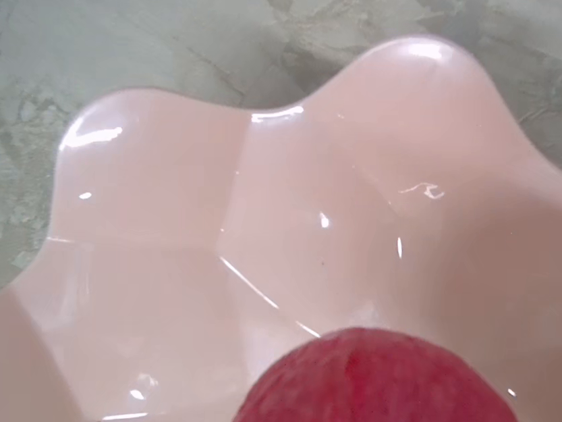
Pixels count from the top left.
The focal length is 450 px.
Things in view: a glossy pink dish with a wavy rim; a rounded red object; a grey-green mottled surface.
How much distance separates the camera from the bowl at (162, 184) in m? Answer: 0.156 metres.
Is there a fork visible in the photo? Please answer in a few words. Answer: No, there is not.
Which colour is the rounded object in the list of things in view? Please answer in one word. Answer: Red
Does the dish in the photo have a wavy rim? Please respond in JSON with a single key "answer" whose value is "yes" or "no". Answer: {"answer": "yes"}
